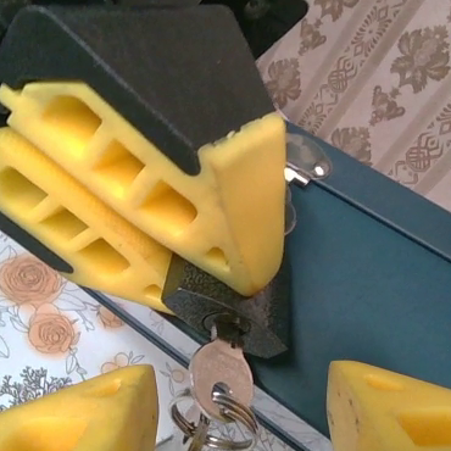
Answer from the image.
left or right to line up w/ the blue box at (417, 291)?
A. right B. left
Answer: A.
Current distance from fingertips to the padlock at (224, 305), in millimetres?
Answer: 17 millimetres
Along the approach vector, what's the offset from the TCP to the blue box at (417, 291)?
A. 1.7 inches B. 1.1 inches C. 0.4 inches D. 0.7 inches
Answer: A.
